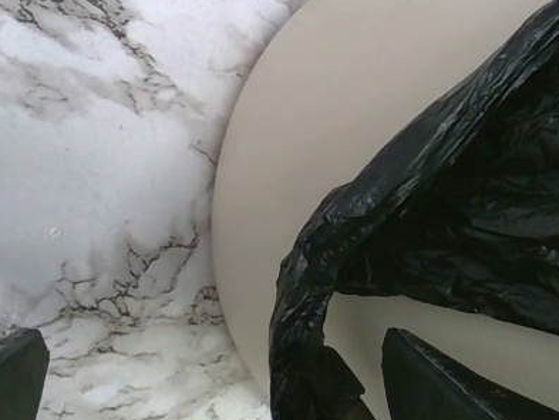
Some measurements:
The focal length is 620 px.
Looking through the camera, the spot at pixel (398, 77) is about 6.7 inches away.
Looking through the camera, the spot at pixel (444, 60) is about 6.3 inches away.
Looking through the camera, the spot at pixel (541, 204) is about 5.1 inches away.
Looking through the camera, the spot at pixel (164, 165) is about 8.5 inches away.
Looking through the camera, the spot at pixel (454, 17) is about 6.5 inches away.
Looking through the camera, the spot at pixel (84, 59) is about 7.5 inches away.
